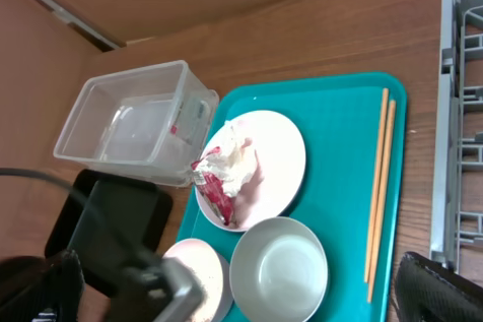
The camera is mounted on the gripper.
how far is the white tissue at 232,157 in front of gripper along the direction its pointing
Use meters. Approximately 0.358 meters.
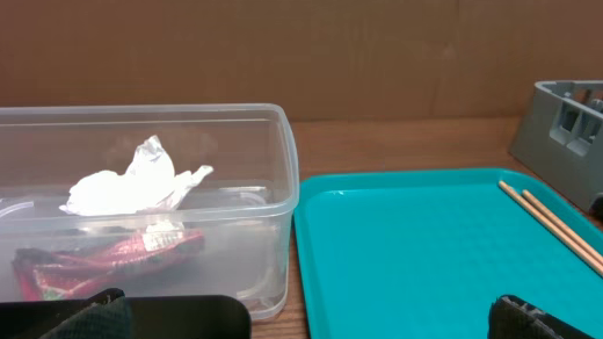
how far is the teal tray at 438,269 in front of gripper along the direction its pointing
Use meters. Approximately 0.200 meters.
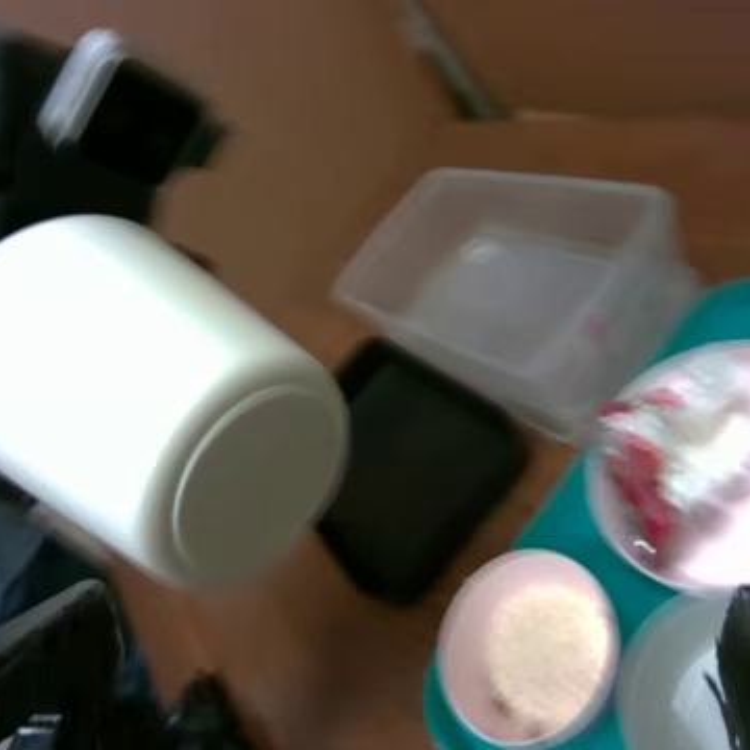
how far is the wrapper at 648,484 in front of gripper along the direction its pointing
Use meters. Approximately 0.297 meters.
